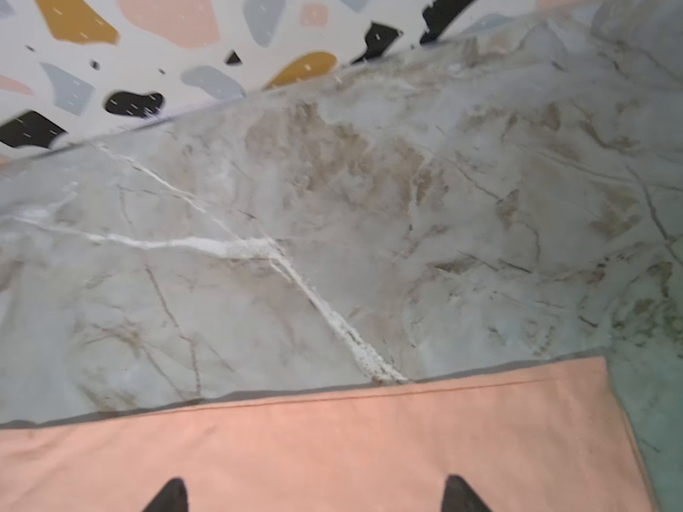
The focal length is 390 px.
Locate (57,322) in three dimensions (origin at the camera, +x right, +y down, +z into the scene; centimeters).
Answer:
(-19.4, 4.3, 25.1)

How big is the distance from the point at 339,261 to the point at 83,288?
179 millimetres

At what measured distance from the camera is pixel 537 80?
9.77 inches

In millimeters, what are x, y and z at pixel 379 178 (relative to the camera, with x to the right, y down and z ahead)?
(22, -44, 245)

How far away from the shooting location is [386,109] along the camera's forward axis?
0.856ft

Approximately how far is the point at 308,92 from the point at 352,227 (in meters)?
0.10

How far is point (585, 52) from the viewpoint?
24.9 cm

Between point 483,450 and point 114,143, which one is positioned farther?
point 114,143

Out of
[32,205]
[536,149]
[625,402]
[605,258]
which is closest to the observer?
[625,402]

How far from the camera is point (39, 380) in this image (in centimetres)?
23.9

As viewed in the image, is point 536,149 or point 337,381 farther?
point 536,149

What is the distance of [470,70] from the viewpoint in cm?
25.9

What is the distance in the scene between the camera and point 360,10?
0.27m

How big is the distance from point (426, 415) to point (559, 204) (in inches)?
5.03

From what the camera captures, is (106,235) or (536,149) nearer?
(536,149)

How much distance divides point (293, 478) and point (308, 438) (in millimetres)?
20

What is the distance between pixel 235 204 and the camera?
257 mm

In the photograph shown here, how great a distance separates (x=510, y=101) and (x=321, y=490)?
23.3 centimetres

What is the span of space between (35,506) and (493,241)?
0.986ft

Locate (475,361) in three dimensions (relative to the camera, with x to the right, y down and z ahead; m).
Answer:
(0.067, 0.050, 0.201)

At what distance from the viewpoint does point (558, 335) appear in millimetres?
199

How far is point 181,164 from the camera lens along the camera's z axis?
0.909 feet

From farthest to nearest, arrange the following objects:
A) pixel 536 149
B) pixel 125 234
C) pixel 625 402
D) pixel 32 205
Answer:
pixel 32 205 → pixel 125 234 → pixel 536 149 → pixel 625 402
